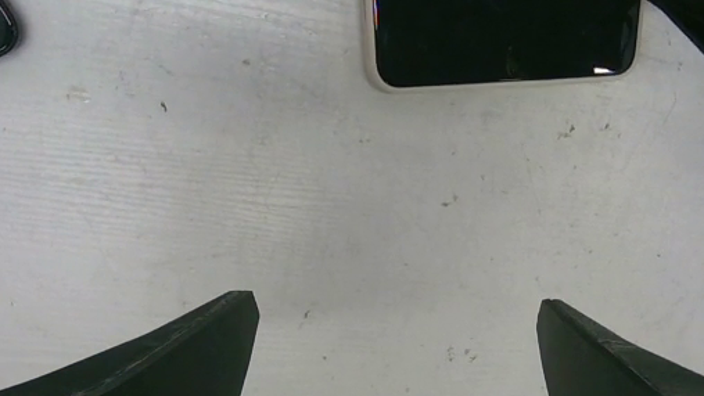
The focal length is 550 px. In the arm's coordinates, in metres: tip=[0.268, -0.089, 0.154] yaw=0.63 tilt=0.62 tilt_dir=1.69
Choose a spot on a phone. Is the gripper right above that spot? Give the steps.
Phone: pixel (473, 0)
Going straight down, the gripper lands at: (314, 182)
Gap right in the image ≈ 0.078 m
Gap up in the image ≈ 0.085 m
Image right, in the arm's axes = (cos(yaw), sin(yaw)) = (cos(0.63), sin(0.63)) = (0.808, 0.589)
Image up, in the arm's axes = (-sin(yaw), cos(yaw)) = (-0.589, 0.808)
Move = gap right × image right + gap up × image up = 0.078 × (0.808, 0.589) + 0.085 × (-0.589, 0.808) = (0.013, 0.115) m
Goal = tip + move = (0.268, -0.089) + (0.013, 0.115) = (0.281, 0.026) m
Distance to move = √(0.013² + 0.115²) = 0.116 m
Lined up (within 0.02 m)? 0.116 ≥ 0.02, so no
